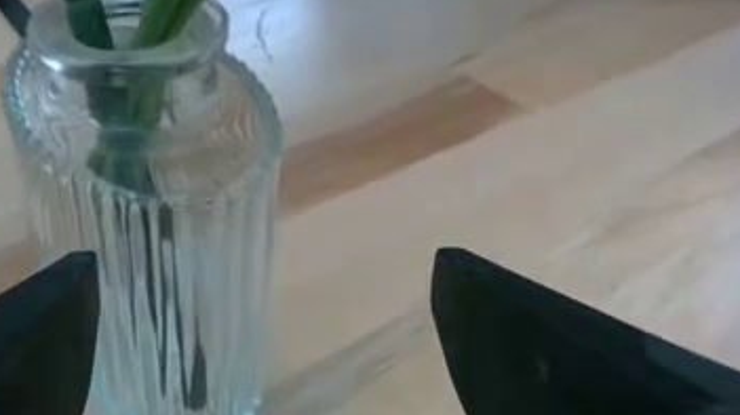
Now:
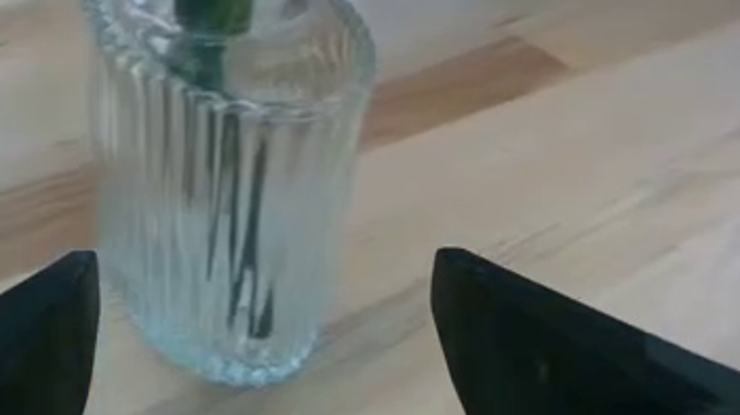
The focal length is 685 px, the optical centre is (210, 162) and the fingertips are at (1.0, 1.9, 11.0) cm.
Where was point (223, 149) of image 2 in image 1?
[141, 232]
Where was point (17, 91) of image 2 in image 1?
out of view
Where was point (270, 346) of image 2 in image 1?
out of view
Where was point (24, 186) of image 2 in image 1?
out of view
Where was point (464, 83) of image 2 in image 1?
[414, 128]
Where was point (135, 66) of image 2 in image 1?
[50, 164]
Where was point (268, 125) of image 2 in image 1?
[183, 212]
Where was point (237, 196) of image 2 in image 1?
[155, 281]
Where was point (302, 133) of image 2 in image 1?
[216, 217]
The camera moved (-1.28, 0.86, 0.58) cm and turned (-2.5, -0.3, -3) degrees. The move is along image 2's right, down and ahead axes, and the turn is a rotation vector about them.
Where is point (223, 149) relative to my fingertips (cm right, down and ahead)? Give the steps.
Match in image 1: (141, 232)
Lens distortion: small
Without the rotation = (141, 232) rotated by (2.5, 0.3, 3) degrees = (142, 198)
Disparity in x = 142 - 223 = -81 px
Pixels from centre = 142 - 210 = -68 px
Depth = (focal length * move right - pixels from centre * move ahead) / disparity = (685 * (-1.28) - (-68) * 0.58) / (-81) = (-876.8 - (-39.44)) / (-81) = -837.36 / (-81) = 10.3 cm
Right of the camera = (x - centre x) * depth / focal length = (223 - 210) * 10.3 / 685 = 0.2 cm
Down from the camera = (y - centre y) * depth / focal length = (149 - 162) * 10.3 / 685 = -0.2 cm
From the fingertips = (right, down, depth) - fingertips = (0.2, -0.2, 10.3) - (1.0, 1.9, 11.0) = (-0.8, -2.1, -0.7) cm
Would closing now pinch that exact spot? no
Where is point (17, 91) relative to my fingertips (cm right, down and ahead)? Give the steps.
Match in image 1: out of view, so can't triangulate
Depth by eye ~ 21.7 cm
Right of the camera = (x - centre x) * depth / focal length = (17 - 210) * 21.7 / 685 = -6.1 cm
Down from the camera = (y - centre y) * depth / focal length = (91 - 162) * 21.7 / 685 = -2.2 cm
From the fingertips = (right, down, depth) - fingertips = (-6.1, -2.2, 21.7) - (1.0, 1.9, 11.0) = (-7.1, -4.1, 10.7) cm
Would closing now pinch that exact spot? no
